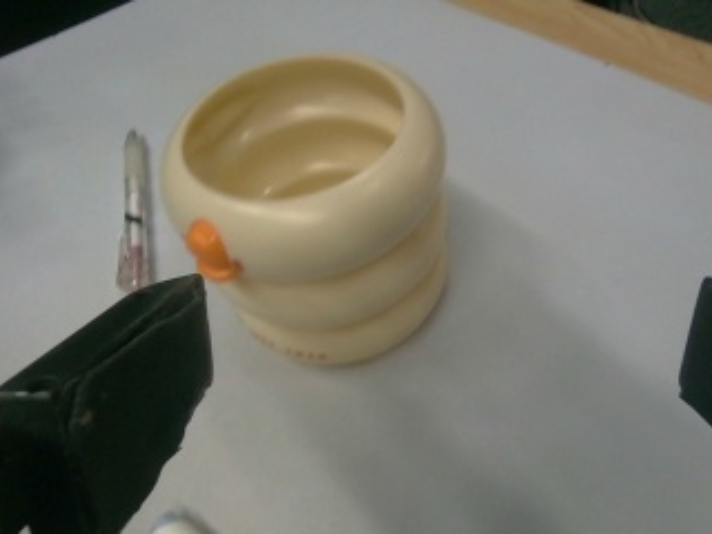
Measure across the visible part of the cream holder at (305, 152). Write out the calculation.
Physical size ~ 12.1 cm
Edges: (300, 59), (306, 359)
Size in the image = sqrt((306 - 300)**2 + (359 - 59)**2) = 300 px
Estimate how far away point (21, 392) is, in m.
0.055
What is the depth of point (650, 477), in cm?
18.0
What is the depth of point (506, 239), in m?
0.251
